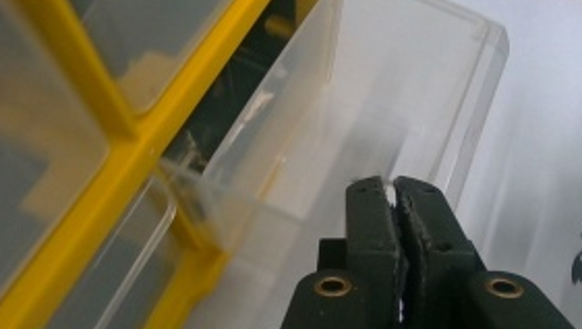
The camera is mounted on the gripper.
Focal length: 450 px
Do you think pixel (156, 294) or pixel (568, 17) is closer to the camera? That would be pixel (156, 294).
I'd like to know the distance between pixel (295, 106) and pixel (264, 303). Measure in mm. It's about 102 mm.
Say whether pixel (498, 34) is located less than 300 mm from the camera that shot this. yes
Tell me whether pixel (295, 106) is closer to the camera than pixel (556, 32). yes
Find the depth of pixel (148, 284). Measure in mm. Roughly 189 mm.
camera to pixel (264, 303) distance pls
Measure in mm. 230 mm, roughly.
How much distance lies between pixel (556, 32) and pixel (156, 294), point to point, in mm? Best guess: 328 mm.
